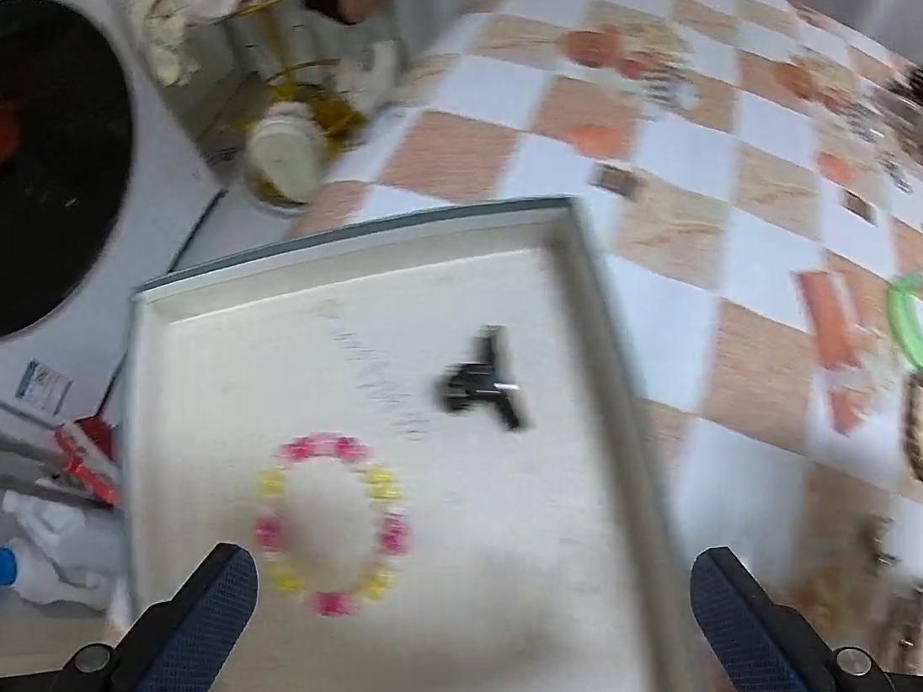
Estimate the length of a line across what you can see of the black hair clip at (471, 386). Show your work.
True span ≈ 2.8 cm
Edge pixels: (441, 395), (509, 377)
Span in pixels = √((509 - 441)² + (395 - 377)²) = 70 px
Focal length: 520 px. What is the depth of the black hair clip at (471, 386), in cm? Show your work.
Distance = focal length · true span / span in pixels = 520 · 2.8 / 70 = 20.8 cm
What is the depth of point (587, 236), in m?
0.208
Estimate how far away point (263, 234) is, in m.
0.940
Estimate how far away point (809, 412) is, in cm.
21.6
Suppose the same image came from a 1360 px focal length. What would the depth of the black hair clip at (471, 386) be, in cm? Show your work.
Distance = focal length · true span / span in pixels = 1360 · 2.8 / 70 = 54.4 cm
